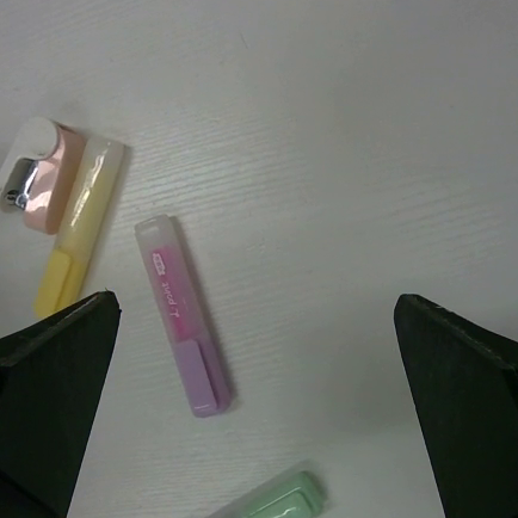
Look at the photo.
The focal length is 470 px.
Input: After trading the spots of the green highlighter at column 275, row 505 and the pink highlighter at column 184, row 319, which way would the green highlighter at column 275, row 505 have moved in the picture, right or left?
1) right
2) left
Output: 2
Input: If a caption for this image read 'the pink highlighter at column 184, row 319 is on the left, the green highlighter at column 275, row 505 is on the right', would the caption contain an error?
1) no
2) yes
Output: 1
